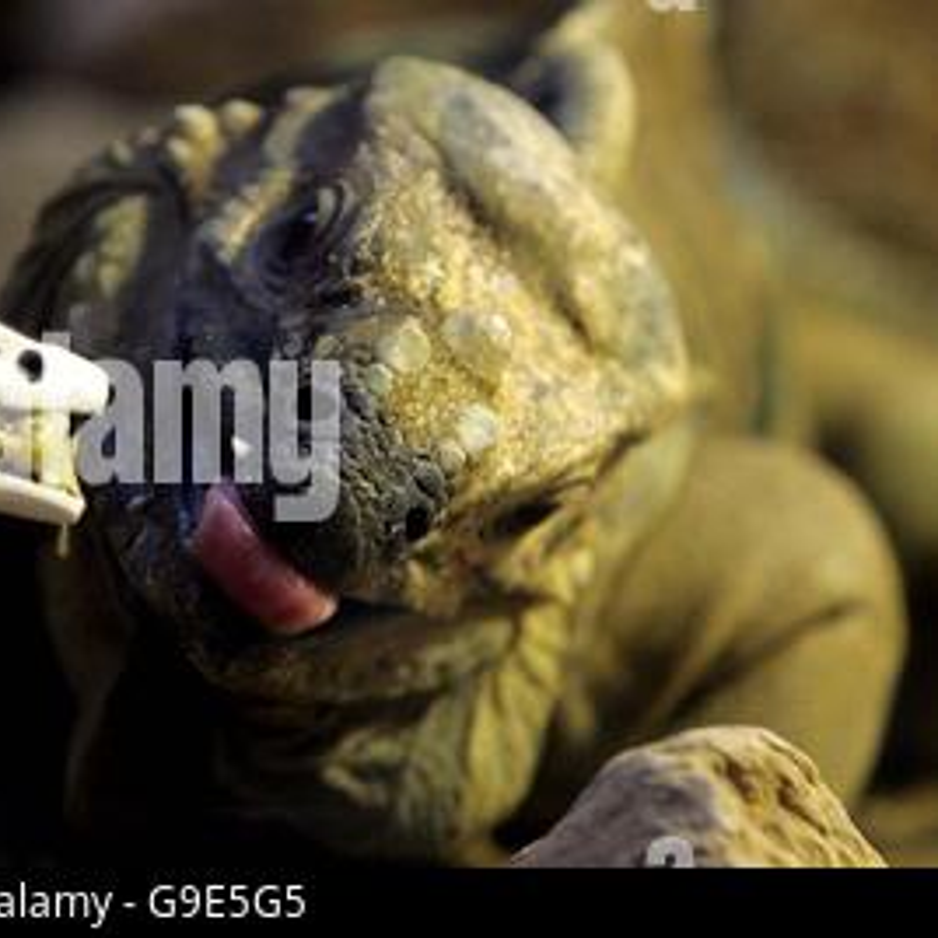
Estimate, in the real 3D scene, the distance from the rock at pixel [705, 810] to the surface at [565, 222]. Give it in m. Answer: 0.136 m.
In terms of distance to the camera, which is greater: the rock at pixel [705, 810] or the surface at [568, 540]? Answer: The surface at [568, 540].
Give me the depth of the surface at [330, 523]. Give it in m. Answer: 0.647 m.
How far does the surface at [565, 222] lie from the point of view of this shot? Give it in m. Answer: 0.712 m.
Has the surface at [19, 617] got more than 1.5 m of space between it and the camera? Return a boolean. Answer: False
